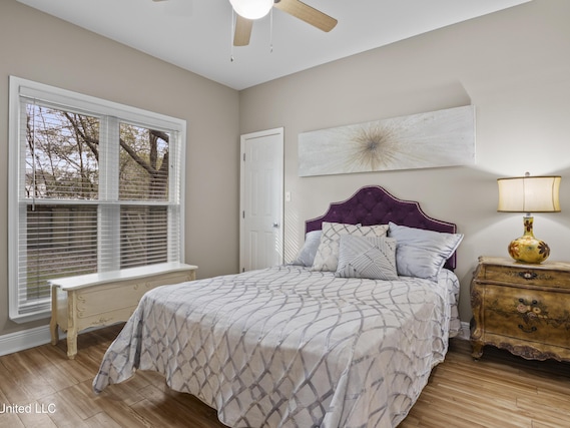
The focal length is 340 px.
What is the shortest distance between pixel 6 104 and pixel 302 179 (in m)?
2.80

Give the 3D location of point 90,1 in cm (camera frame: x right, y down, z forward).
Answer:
(-155, -169, 271)

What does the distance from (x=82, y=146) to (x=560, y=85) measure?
4061 millimetres

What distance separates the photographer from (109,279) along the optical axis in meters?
2.83

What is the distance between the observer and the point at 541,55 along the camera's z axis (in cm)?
263

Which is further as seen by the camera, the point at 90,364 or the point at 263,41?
the point at 263,41

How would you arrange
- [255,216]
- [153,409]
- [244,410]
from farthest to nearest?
[255,216], [153,409], [244,410]

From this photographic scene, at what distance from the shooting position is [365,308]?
70.0 inches

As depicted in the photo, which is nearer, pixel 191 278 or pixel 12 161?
pixel 12 161

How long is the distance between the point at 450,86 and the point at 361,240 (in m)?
1.64

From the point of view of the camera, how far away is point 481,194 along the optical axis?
2.88 meters

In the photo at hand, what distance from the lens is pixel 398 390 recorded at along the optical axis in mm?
1548

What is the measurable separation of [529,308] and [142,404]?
2.58 metres

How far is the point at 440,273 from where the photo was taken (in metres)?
2.78

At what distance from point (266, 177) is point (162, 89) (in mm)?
1571

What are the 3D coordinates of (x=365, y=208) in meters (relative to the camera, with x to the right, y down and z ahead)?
(0.83, -0.05, 3.48)

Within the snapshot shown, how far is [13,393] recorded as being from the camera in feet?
6.94

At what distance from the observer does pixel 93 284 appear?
8.88 ft

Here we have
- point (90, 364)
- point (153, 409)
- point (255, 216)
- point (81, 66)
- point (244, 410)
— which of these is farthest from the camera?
point (255, 216)

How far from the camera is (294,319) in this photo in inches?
64.0

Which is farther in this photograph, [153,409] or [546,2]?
[546,2]

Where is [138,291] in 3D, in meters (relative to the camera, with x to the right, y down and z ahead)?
(-1.30, 0.69, 3.02)

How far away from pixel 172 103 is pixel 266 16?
61.9 inches
